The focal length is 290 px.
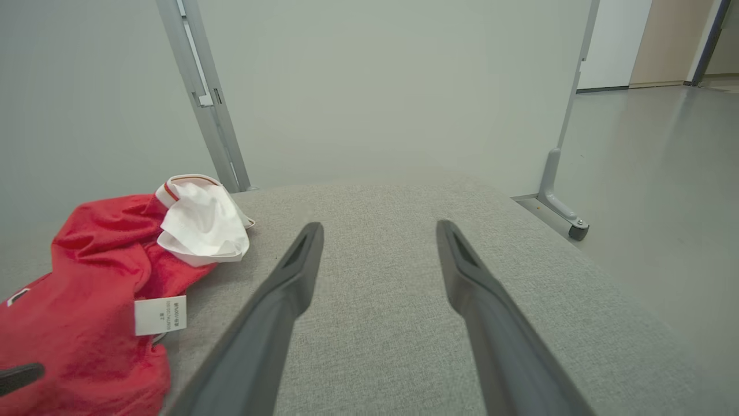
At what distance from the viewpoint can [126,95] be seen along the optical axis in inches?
24.77

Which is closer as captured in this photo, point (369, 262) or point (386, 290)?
point (386, 290)

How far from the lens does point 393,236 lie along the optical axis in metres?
0.336

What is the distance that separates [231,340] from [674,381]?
301 mm

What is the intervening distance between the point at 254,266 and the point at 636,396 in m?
0.335

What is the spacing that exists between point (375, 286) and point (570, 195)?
1.257m

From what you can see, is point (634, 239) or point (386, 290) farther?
point (634, 239)

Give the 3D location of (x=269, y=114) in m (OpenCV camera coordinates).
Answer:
(-0.252, -0.238, 0.722)

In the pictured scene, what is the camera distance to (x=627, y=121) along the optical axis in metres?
2.031

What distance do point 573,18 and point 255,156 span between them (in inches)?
36.86

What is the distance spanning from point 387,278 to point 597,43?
363.3 cm

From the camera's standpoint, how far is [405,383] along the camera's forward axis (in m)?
0.198

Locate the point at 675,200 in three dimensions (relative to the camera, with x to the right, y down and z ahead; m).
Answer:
(1.268, -0.026, 1.103)

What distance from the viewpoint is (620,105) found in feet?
7.886

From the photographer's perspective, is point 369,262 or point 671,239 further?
point 671,239

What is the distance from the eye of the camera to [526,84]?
2.626 feet

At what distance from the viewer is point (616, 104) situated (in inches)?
96.38

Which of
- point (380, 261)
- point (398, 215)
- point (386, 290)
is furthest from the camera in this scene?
point (398, 215)

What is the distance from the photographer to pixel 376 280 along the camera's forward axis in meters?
0.276

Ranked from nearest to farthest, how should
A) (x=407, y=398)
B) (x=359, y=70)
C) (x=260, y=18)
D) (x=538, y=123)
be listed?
(x=407, y=398)
(x=260, y=18)
(x=359, y=70)
(x=538, y=123)

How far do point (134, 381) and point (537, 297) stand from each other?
1.047ft

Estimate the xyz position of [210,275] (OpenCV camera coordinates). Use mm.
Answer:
(-162, 71, 288)

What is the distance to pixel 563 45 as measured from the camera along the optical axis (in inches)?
29.98
